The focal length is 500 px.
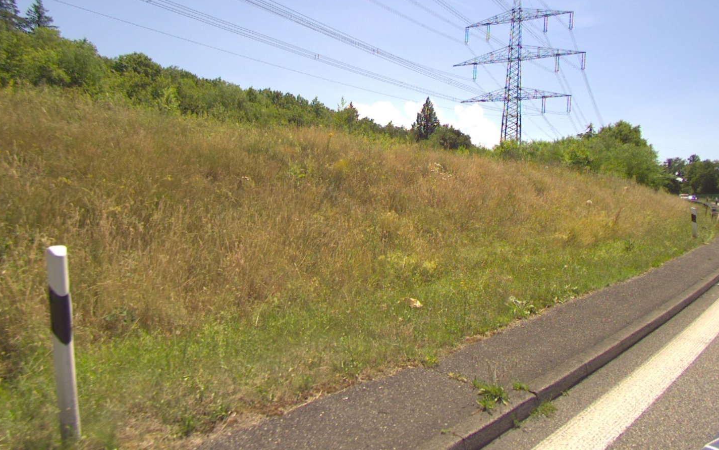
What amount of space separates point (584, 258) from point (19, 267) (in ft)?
32.4

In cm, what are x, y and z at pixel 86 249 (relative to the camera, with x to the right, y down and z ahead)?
(-300, 27, 531)

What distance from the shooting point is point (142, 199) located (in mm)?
6672

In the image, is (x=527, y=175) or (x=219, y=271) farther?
(x=527, y=175)

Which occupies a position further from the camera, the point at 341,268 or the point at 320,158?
the point at 320,158

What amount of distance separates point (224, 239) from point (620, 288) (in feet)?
19.0

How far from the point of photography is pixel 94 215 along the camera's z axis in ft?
19.9

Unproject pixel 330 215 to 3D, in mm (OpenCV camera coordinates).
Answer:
(-513, -165, 8663)

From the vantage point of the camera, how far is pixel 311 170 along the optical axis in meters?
9.89

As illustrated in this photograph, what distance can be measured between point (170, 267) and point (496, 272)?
554 centimetres

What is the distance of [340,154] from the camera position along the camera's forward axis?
1083 centimetres

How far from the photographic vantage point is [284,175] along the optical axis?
8.81 m

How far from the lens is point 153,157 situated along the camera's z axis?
7.57 meters

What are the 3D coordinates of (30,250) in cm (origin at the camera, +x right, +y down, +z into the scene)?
(-347, 26, 503)

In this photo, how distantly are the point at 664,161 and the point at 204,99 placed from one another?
52.4m

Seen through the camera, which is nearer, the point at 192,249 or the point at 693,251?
the point at 192,249

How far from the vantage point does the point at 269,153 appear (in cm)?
971

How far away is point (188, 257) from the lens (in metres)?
6.18

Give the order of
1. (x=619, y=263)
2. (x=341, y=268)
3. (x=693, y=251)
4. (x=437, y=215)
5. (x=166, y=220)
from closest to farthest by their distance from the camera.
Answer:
(x=166, y=220) < (x=341, y=268) < (x=619, y=263) < (x=437, y=215) < (x=693, y=251)

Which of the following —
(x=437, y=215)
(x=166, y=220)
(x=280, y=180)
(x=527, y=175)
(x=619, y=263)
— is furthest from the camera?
(x=527, y=175)

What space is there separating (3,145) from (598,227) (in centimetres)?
1387

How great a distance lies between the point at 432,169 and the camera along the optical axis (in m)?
12.8

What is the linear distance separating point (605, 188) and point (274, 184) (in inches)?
727
